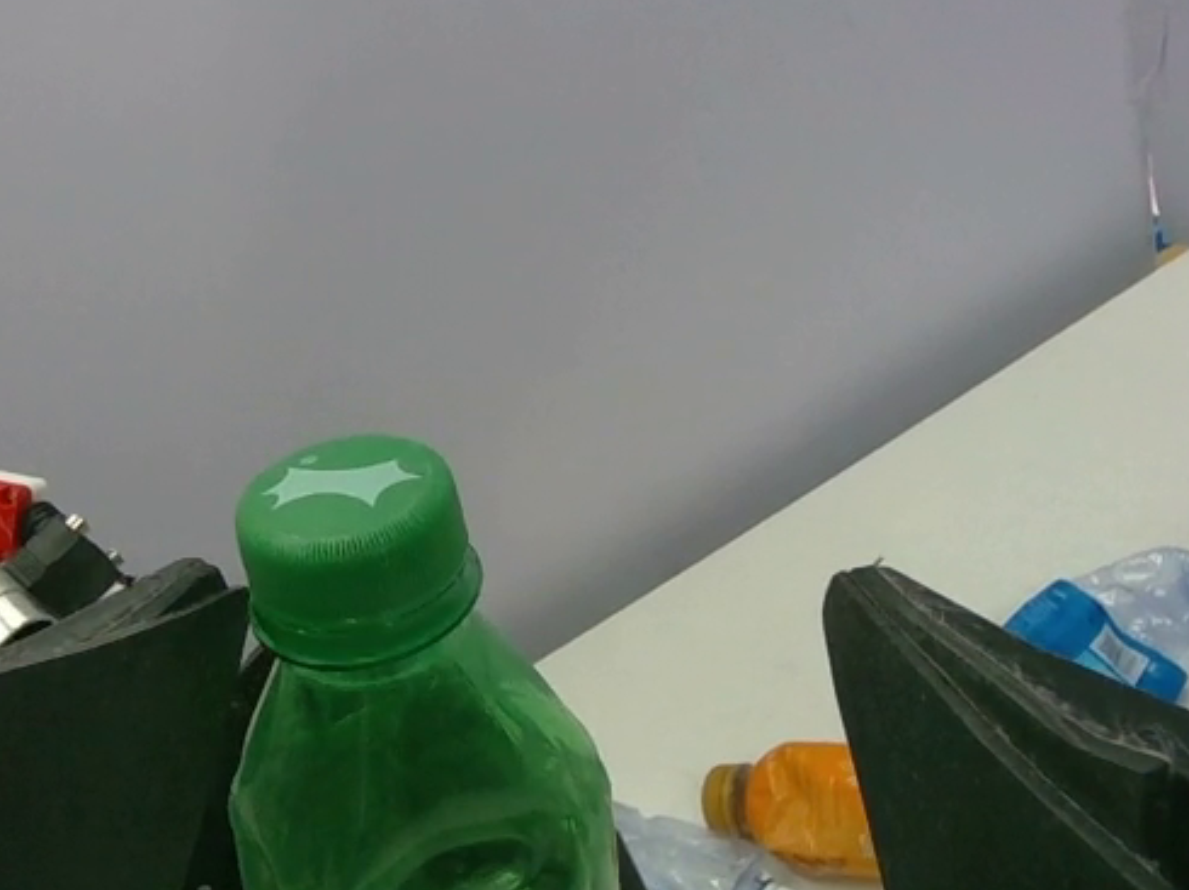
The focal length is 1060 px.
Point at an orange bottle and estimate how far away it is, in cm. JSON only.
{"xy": [784, 806], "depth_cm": 53.7}
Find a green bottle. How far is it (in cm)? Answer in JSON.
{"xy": [421, 789], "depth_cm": 14.4}
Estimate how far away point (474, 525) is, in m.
0.756
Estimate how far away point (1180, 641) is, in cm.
53.1
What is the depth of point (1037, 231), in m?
0.811
